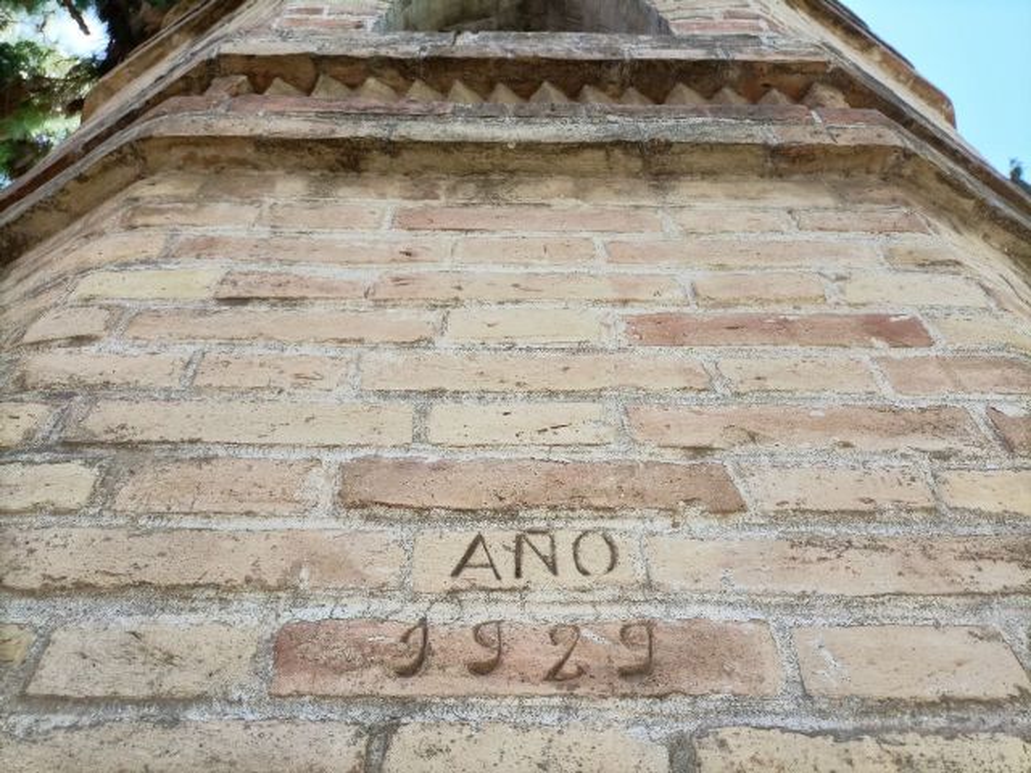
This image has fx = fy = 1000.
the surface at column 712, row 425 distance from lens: 0.633 m
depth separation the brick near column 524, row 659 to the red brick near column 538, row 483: 0.079 m
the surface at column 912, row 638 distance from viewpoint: 0.532 m
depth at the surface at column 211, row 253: 0.754 m
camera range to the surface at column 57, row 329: 0.686 m
